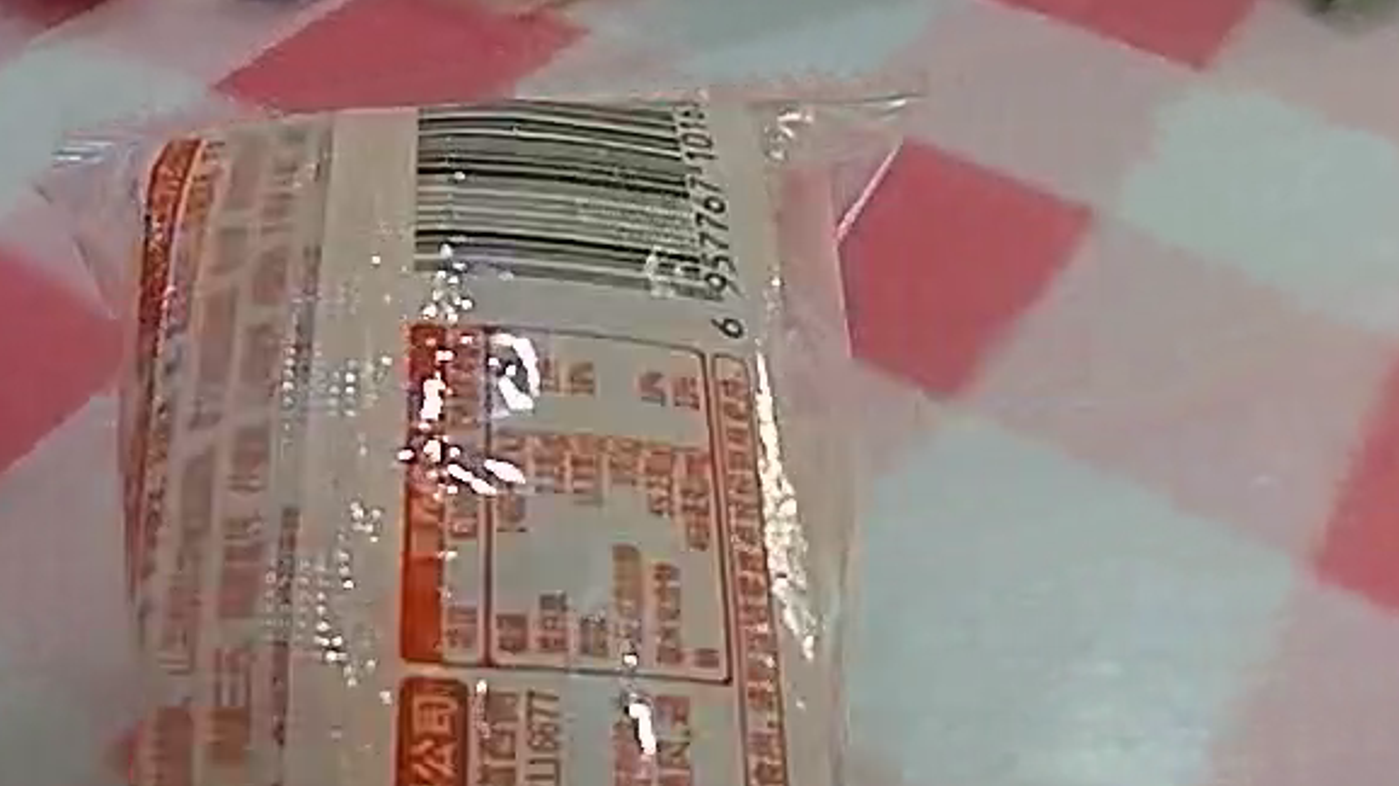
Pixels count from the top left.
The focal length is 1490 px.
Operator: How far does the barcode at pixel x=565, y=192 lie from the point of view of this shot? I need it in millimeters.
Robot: 122 millimeters
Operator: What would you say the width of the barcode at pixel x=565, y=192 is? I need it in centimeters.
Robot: 2.5 centimeters
